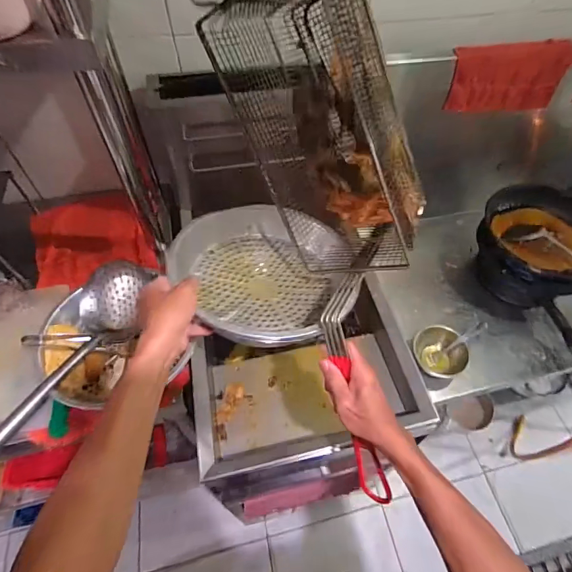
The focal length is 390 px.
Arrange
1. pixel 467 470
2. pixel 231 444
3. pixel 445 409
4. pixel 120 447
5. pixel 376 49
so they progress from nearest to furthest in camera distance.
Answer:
pixel 120 447, pixel 376 49, pixel 231 444, pixel 445 409, pixel 467 470

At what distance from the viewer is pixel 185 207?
95.3 centimetres

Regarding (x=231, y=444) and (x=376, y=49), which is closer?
(x=376, y=49)

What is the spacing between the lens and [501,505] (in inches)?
54.72

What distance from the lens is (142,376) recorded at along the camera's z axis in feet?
1.282

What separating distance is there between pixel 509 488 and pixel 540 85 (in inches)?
53.31

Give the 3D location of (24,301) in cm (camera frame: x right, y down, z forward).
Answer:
(-53.3, 3.0, 83.1)

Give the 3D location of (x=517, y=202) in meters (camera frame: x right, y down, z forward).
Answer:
(0.645, -0.233, 1.030)

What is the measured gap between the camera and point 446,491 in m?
0.417

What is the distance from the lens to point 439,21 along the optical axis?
1.054 metres

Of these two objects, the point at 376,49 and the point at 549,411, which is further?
the point at 549,411

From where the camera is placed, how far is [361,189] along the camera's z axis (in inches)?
20.47

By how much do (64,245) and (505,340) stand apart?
109.4 centimetres

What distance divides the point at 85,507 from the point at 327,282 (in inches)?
15.94

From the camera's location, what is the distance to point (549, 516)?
4.435ft

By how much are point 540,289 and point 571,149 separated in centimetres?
104.4

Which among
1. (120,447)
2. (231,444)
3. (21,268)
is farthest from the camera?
(21,268)

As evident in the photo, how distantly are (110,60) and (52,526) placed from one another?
30.16 inches

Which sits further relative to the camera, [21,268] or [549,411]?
[549,411]

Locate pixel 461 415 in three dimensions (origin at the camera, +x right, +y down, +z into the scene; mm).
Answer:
(595, 433, 1276)

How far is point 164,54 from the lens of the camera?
0.793 meters

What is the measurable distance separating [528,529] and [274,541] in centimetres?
90.0

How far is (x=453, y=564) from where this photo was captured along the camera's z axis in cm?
39.7
